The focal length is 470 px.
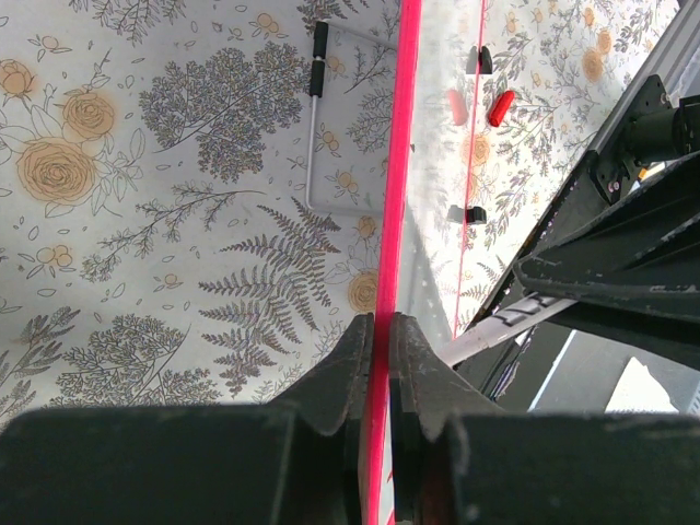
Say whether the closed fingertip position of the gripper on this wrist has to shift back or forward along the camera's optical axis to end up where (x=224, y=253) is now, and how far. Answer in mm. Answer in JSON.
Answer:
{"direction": "forward", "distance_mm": 205}

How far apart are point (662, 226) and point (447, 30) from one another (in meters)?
0.353

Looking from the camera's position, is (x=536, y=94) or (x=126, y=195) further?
(x=536, y=94)

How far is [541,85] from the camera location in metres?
0.505

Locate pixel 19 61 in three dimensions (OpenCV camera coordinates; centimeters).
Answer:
(-19.3, -11.8, 29.4)

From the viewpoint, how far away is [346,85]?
392 millimetres

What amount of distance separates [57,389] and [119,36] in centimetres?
22.8

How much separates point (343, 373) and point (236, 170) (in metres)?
0.289

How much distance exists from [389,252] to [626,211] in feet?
0.297

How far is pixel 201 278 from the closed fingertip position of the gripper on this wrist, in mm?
231

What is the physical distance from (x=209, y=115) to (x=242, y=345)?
0.553 ft

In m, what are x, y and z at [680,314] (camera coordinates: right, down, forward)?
(0.101, 0.016, 0.133)

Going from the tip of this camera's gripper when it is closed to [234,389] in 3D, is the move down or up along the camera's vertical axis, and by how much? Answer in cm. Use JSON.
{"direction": "down", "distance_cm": 7.6}

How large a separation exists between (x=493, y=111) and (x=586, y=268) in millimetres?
358

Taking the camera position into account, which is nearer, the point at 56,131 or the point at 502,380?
the point at 56,131

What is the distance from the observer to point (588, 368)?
1.862 ft

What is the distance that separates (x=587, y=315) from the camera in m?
0.162

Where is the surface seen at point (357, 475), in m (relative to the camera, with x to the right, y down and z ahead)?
(0.001, 0.024, 0.053)

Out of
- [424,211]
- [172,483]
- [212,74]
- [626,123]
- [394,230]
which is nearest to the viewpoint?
[172,483]

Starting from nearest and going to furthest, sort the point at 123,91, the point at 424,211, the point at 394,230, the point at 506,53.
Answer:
the point at 394,230
the point at 123,91
the point at 424,211
the point at 506,53

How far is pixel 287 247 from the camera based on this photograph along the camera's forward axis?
37.5 cm

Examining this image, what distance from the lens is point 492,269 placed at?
19.06 inches

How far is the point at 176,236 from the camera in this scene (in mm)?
338

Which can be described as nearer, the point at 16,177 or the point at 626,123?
the point at 16,177

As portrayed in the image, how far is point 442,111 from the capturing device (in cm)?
44.2

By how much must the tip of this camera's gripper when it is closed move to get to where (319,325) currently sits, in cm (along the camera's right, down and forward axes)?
(-3.6, 3.2, 24.3)

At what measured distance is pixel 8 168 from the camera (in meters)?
0.294
